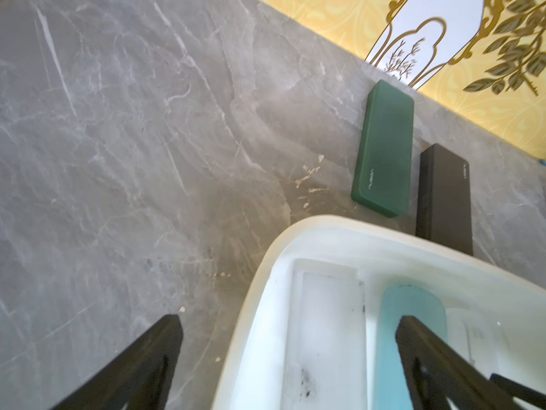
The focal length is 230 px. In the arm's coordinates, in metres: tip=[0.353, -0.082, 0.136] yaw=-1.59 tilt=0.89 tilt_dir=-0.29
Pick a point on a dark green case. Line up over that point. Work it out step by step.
Dark green case: pixel (382, 175)
Spot straight below the gripper: (259, 318)
Offset right in the picture: about 0.166 m
Offset up in the picture: about 0.146 m
Picture right, in the arm's axes = (cos(yaw), sin(yaw)) = (cos(-1.59), sin(-1.59)) = (-0.019, -1.000)
Picture up, in the arm's axes = (-sin(yaw), cos(yaw)) = (1.000, -0.019)
Move = offset right * picture right + offset up * picture up = 0.166 * (-0.019, -1.000) + 0.146 * (1.000, -0.019) = (0.143, -0.169) m
New position = tip + move = (0.353, -0.082) + (0.143, -0.169) = (0.496, -0.251) m
Length of the move = sqrt(0.143^2 + (-0.169)^2) = 0.221 m
Lined up before moving (within 0.02 m)? 0.221 >= 0.02, so no
